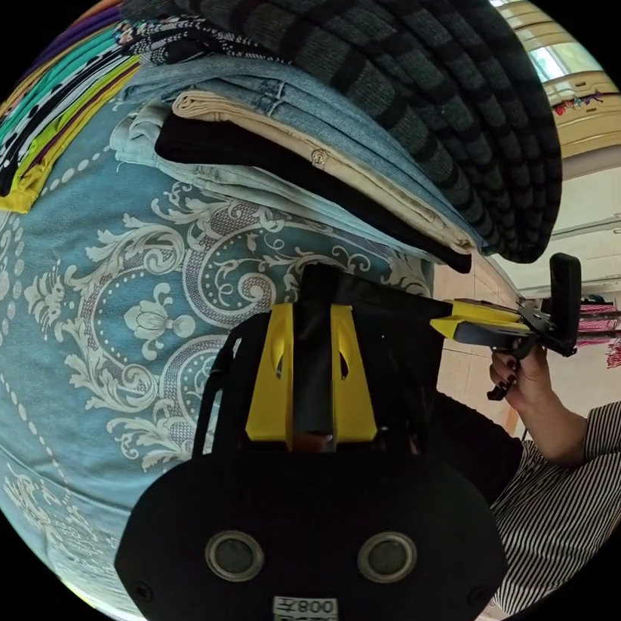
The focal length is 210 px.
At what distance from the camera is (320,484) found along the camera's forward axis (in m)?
0.043

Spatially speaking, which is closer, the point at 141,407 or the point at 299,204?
the point at 141,407

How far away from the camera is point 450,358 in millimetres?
1209

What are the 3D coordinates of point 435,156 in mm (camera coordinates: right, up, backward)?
(69, 86, -87)

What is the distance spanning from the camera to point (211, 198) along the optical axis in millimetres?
173

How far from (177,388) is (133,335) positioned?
6.1 cm

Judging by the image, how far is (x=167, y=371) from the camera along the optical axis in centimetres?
15.5

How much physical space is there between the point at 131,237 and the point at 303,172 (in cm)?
16.3

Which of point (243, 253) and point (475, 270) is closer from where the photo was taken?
point (243, 253)

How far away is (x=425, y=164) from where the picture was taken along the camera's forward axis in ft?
0.305

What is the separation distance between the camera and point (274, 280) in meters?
0.197

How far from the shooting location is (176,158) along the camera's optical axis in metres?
0.123

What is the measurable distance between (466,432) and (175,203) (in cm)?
56.7

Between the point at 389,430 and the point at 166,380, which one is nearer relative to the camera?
the point at 389,430

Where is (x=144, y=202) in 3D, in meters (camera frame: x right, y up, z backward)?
(-0.155, 0.102, -0.147)

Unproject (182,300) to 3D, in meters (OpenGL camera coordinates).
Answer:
(-0.110, 0.009, -0.164)

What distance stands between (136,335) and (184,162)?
0.150 m

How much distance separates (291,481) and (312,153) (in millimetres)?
194

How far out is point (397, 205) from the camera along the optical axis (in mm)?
174

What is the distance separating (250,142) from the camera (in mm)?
129

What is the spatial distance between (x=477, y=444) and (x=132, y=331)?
555mm

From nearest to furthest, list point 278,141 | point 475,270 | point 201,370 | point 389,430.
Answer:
point 389,430 → point 278,141 → point 201,370 → point 475,270

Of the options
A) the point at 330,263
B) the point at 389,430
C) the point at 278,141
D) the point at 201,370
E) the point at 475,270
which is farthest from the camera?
the point at 475,270
